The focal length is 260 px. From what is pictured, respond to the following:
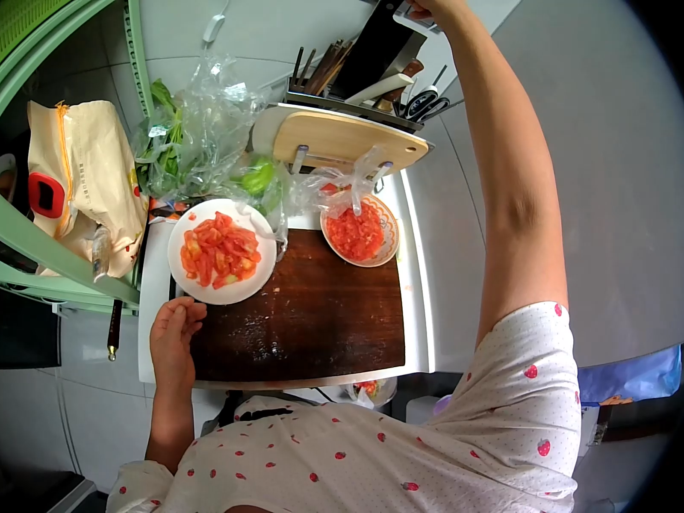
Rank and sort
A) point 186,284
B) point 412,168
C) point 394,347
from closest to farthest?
point 186,284
point 394,347
point 412,168

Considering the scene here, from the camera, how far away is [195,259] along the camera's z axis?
406mm

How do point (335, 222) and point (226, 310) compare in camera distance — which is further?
point (335, 222)

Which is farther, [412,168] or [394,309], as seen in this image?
[412,168]

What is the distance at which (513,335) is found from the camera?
5.59 inches

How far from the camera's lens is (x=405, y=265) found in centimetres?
63.0

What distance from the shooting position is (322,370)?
46.3cm

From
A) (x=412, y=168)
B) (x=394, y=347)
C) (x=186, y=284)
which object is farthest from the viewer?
(x=412, y=168)

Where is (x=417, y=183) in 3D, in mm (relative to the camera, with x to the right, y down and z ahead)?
(208, -196, 676)

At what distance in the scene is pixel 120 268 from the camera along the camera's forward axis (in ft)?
0.94

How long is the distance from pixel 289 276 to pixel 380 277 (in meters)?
0.20

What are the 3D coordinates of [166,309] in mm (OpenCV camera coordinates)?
(-220, 69, 275)

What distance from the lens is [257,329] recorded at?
0.44m

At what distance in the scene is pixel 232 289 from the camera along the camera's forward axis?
1.383 ft

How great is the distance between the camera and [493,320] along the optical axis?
164 millimetres

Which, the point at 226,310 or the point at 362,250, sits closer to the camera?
the point at 226,310

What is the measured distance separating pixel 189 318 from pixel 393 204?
555 mm

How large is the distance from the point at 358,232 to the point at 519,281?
0.39 m

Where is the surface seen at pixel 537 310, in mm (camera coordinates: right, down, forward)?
(132, 36, 138)

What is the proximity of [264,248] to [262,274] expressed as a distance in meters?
0.05

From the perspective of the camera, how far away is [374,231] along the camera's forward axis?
566mm

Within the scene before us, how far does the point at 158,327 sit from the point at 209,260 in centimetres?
18.2

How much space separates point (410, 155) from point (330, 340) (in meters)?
0.38
